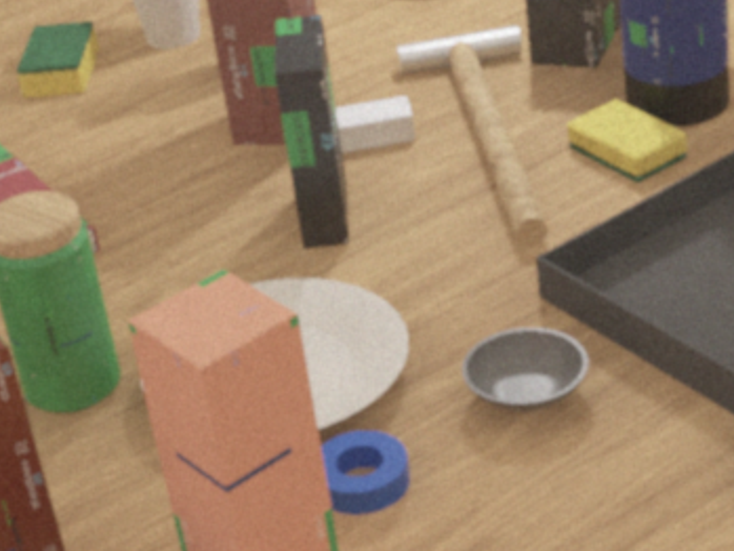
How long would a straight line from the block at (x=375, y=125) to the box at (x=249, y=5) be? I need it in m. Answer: 0.15
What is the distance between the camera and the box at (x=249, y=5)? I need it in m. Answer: 1.60
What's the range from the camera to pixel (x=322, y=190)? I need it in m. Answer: 1.50
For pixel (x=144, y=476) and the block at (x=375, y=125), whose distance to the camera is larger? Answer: block at (x=375, y=125)
